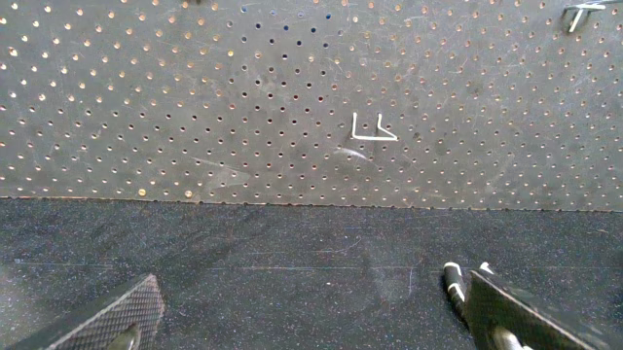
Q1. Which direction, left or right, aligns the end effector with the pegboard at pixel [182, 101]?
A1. left

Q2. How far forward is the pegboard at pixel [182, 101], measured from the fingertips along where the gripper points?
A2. 23.9 cm

